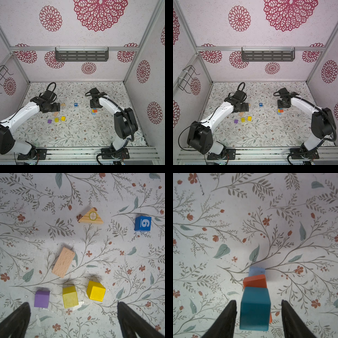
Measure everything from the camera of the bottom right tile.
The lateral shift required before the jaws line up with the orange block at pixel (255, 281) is 3 mm left.
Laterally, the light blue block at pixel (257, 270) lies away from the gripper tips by 1 mm left.
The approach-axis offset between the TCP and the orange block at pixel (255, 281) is 27 mm.
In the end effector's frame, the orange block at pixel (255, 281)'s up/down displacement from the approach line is 6 mm up.
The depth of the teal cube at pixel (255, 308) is 86 mm.
